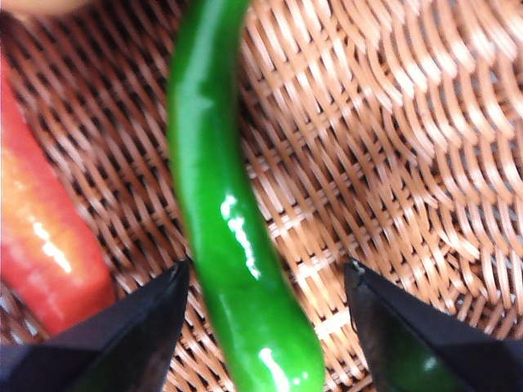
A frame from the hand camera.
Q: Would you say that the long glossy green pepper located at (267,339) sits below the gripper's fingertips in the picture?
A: yes
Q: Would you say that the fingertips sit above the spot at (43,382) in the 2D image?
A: yes
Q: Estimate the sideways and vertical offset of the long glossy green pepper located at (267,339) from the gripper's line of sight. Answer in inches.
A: right 0.0 / down 0.3
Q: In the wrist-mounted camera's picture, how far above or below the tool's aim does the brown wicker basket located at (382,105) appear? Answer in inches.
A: up 2.2
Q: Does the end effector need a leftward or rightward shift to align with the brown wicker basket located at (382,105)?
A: right
